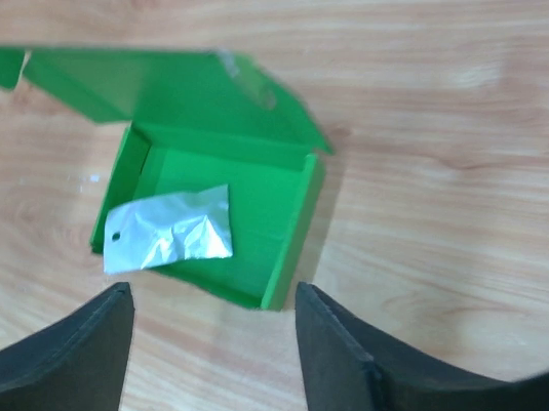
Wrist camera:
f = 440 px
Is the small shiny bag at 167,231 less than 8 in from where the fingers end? yes
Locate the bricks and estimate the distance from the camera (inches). no bricks visible
